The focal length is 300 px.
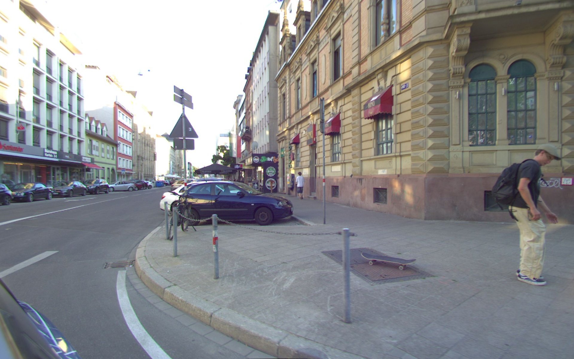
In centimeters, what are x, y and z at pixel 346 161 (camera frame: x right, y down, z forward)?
(295, -78, 1378)

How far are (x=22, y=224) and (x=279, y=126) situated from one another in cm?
1914

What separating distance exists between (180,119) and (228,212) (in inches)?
123

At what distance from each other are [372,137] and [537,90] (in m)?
4.93

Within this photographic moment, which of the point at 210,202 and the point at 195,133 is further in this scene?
the point at 210,202

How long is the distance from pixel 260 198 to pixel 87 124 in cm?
4730

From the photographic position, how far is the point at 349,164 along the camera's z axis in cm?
1365

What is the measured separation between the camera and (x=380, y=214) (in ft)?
31.9

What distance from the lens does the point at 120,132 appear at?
59.2 metres

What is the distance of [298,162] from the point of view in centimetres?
2169

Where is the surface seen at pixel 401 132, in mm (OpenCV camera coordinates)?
(3930, -1488, 9847)

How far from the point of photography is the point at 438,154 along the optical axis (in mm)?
8432

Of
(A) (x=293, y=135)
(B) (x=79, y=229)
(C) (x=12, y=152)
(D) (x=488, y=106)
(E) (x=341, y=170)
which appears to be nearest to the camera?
(D) (x=488, y=106)

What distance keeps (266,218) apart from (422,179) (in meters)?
4.76

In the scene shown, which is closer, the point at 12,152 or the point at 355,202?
the point at 355,202

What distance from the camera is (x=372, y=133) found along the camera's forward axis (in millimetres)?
11508

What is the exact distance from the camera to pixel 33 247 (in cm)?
699

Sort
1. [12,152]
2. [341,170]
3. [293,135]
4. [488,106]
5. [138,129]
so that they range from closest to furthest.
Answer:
[488,106], [341,170], [293,135], [12,152], [138,129]

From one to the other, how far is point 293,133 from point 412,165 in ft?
46.2

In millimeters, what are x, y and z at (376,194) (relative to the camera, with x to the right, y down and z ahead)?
(3535, 584, 11227)

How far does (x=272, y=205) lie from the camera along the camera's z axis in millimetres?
9318

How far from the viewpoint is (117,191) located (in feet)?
130

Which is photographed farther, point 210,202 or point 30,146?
point 30,146
